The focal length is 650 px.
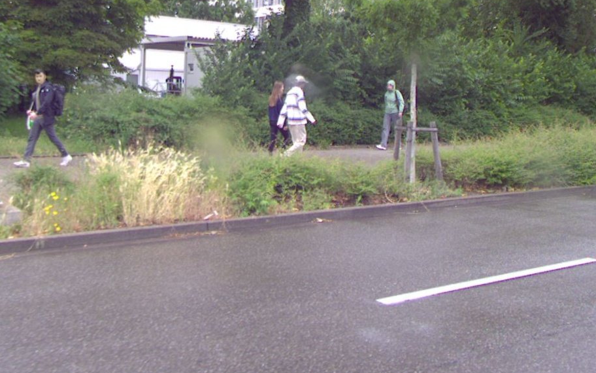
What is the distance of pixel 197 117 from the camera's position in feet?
49.3

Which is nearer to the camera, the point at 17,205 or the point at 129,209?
the point at 17,205

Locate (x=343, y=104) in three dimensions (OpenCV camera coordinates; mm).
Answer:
(1180, -2105, 17437)

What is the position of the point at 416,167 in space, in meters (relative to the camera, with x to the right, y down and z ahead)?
(2.06, -0.35, 11.80)

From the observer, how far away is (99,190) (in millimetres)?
7536

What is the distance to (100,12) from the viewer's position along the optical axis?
25.5 m

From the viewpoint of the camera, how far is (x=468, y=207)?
10178 millimetres

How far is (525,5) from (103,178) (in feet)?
80.3

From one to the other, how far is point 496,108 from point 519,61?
1.89 m

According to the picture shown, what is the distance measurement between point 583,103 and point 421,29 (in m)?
18.3

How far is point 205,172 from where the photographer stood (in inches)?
346

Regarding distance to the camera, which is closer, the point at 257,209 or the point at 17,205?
the point at 17,205

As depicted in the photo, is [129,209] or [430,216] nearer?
[129,209]

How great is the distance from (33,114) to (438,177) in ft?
23.3

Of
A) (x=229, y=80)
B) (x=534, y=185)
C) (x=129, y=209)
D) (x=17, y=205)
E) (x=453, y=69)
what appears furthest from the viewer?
(x=453, y=69)

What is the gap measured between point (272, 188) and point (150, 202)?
2.26 m

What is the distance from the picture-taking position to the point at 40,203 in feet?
23.5

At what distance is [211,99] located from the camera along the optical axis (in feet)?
50.1

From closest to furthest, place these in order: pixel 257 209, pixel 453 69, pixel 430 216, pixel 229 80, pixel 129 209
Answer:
1. pixel 129 209
2. pixel 257 209
3. pixel 430 216
4. pixel 229 80
5. pixel 453 69

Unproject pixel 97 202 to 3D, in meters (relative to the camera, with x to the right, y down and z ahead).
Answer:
(-2.34, 0.19, 7.40)

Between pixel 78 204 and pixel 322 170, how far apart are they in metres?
3.97

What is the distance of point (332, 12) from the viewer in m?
19.9

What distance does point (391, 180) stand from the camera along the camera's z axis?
10173mm
